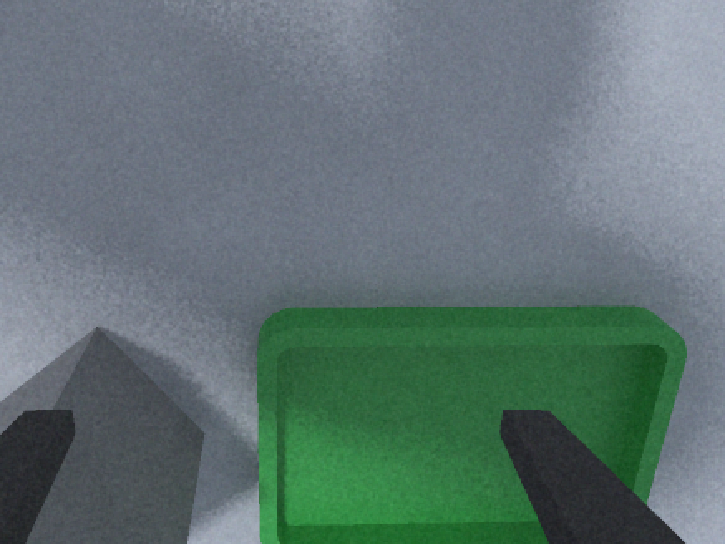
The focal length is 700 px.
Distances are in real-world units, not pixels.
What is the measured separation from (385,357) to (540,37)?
3.59 inches

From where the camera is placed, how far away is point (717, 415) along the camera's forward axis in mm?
224

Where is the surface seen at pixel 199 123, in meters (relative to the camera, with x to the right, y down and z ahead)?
(-0.041, -0.037, 0.173)

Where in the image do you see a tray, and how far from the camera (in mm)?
[435, 422], 210 mm

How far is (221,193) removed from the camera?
180 millimetres

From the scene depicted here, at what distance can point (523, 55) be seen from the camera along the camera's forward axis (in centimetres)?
17.8

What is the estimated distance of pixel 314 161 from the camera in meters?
0.180

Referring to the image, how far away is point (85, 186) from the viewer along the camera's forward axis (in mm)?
175

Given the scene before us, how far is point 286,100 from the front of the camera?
17.4 centimetres

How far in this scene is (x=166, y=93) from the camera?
170 mm

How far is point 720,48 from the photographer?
183 millimetres

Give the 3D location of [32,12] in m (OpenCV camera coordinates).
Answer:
(-0.077, -0.060, 0.160)
